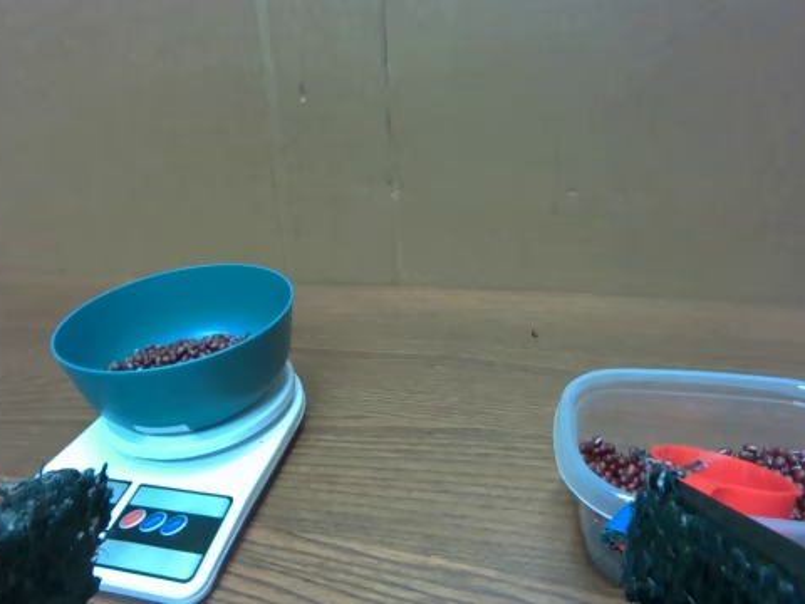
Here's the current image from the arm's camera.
How wide should I open the fingers to get around the bowl at pixel (218,299)?
approximately 0.138 m
Compute the depth of the scale in camera coordinates.
approximately 0.343 m
please estimate depth for the bowl at pixel (218,299)
approximately 0.462 m
